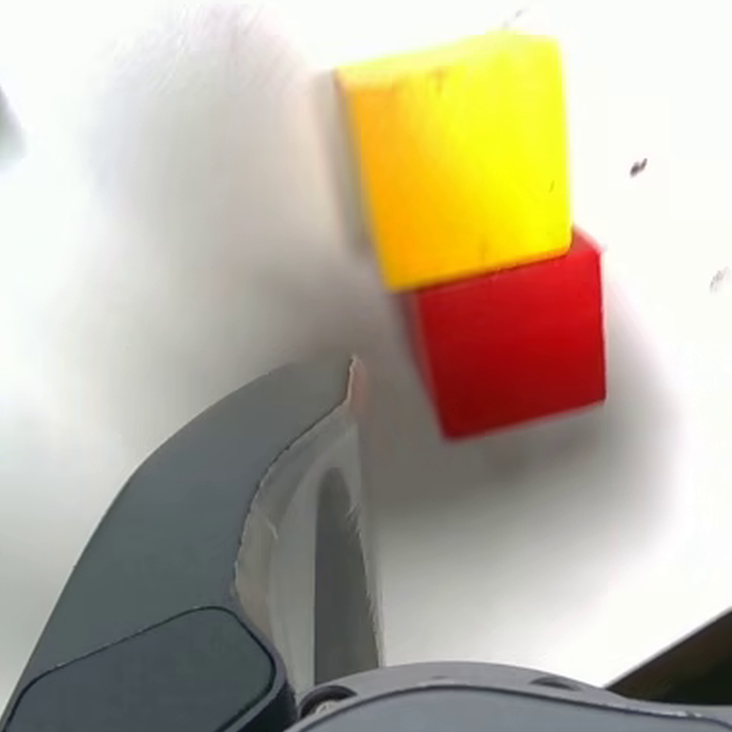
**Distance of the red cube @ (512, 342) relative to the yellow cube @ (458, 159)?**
41 mm.

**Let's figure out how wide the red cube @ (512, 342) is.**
40 mm.

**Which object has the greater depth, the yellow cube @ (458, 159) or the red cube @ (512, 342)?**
The red cube.

